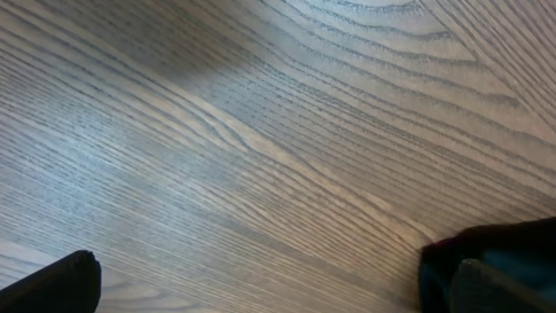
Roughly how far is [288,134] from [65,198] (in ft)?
0.50

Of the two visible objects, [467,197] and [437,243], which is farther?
[437,243]

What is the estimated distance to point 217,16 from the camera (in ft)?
0.67

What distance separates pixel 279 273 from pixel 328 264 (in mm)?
43

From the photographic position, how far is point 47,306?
77 millimetres

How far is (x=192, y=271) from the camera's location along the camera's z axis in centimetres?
30.0

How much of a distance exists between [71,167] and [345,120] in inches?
7.09

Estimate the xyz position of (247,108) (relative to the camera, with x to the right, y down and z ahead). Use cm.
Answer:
(-2.0, -3.1, 23.4)

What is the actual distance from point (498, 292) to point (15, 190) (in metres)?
0.27

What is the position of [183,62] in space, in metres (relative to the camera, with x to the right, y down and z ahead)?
(-0.054, -0.054, 0.213)

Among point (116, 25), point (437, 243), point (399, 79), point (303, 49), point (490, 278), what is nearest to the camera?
point (490, 278)

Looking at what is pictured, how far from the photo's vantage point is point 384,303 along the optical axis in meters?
0.36

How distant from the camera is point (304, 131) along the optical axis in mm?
250

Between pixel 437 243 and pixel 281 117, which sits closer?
pixel 281 117

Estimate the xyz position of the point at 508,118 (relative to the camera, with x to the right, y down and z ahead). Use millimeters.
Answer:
(170, -28, 272)

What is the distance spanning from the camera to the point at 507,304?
75 millimetres

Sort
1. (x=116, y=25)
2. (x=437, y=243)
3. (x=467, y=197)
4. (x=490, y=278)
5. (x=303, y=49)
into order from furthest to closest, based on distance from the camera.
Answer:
(x=437, y=243) > (x=467, y=197) > (x=303, y=49) > (x=116, y=25) > (x=490, y=278)

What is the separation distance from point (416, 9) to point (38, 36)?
213 mm

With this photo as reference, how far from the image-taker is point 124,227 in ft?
0.88

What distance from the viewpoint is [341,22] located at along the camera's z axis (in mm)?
215

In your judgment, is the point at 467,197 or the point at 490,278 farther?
the point at 467,197

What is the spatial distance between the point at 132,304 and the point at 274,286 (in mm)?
118

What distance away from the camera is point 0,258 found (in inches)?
10.41
